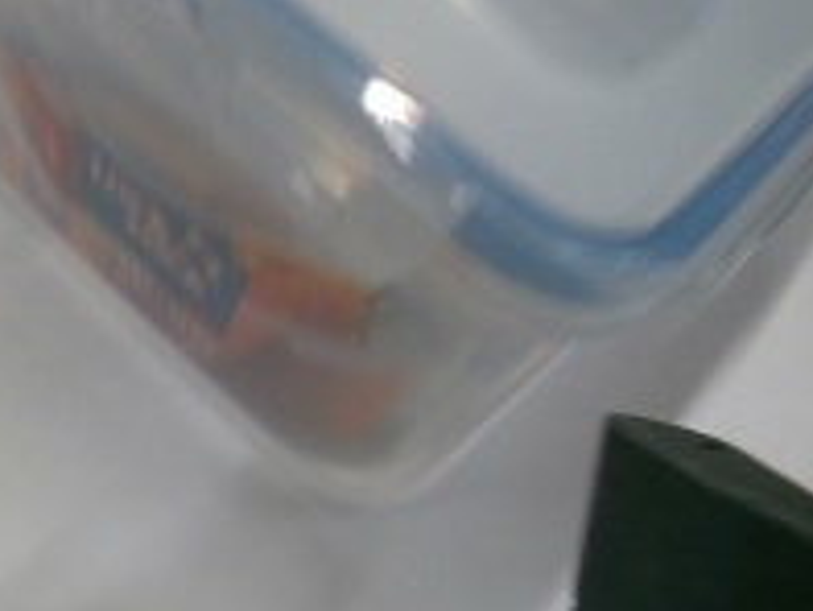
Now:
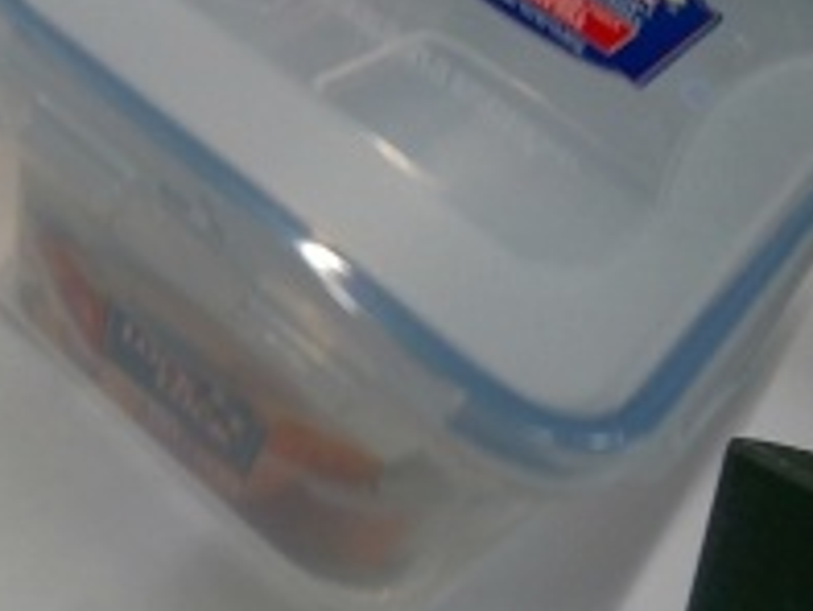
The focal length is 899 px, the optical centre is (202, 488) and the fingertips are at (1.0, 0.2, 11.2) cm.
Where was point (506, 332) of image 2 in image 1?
[525, 136]
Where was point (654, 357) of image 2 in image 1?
[689, 181]
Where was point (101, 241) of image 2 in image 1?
[67, 48]
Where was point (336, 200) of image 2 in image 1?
out of view
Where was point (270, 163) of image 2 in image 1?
out of view
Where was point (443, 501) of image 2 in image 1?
[441, 353]
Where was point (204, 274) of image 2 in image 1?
[181, 81]
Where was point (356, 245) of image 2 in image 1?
[360, 27]
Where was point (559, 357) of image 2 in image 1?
[587, 171]
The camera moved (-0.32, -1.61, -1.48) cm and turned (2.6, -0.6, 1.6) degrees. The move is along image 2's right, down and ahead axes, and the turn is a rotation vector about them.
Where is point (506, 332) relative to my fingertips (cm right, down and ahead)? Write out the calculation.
In image 1: (525, 136)
Lens distortion: small
Corrected for the turn = (525, 136) rotated by (-2.6, 0.6, -1.6) degrees = (521, 172)
Disparity in y = 172 − 332 = -160 px
Pixels from centre = 172 − 488 = -316 px
Depth = (focal length × move down − pixels from centre × move ahead) / disparity = (899 × (-1.61) − (-316) × (-1.48)) / (-160) = (-1447.39 − 467.68) / (-160) = -1915.07 / (-160) = 12.0 cm
Right of the camera = (x − centre x) × depth / focal length = (506 − 202) × 12.0 / 899 = 4.1 cm
Down from the camera = (y − centre y) × depth / focal length = (332 − 488) × 12.0 / 899 = -2.1 cm
From the fingertips = (right, down, depth) − fingertips = (4.1, -2.1, 12.0) − (1.0, 0.2, 11.2) = (3.1, -2.3, 0.8) cm
Between the fingers? no
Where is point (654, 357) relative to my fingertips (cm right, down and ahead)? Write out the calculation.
In image 1: (689, 181)
Lens distortion: small
Corrected for the turn = (689, 181) rotated by (-2.6, 0.6, -1.6) degrees = (686, 211)
Disparity in y = 211 − 357 = -146 px
Pixels from centre = 211 − 488 = -277 px
Depth = (focal length × move down − pixels from centre × move ahead) / disparity = (899 × (-1.61) − (-277) × (-1.48)) / (-146) = (-1447.39 − 409.96) / (-146) = -1857.35 / (-146) = 12.7 cm
Right of the camera = (x − centre x) × depth / focal length = (654 − 202) × 12.7 / 899 = 6.4 cm
Down from the camera = (y − centre y) × depth / focal length = (357 − 488) × 12.7 / 899 = -1.9 cm
From the fingertips = (right, down, depth) − fingertips = (6.4, -1.9, 12.7) − (1.0, 0.2, 11.2) = (5.4, -2.1, 1.5) cm
Between the fingers? no
